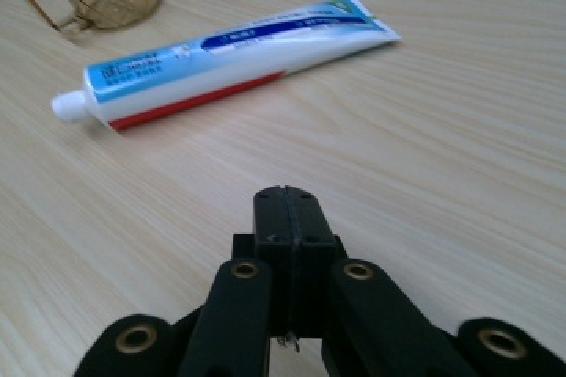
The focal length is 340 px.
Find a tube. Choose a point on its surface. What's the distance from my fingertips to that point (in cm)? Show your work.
Where the fingertips would meet: pixel (274, 208), depth ≈ 11.2 cm
Tube: pixel (230, 60), depth ≈ 19.5 cm
Ahead = object depth - fingertip depth = 19.5 - 11.2 = 8.3 cm
Right of the fingertips ≈ -1.9 cm
Down from the fingertips ≈ -8.0 cm
Distance = sqrt(ahead^2 + right^2 + down^2) = sqrt(8.3^2 + (-1.9)^2 + (-8.0)^2) = 11.7 cm
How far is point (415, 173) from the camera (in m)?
0.165
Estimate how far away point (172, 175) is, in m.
0.187
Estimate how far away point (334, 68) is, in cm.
21.2
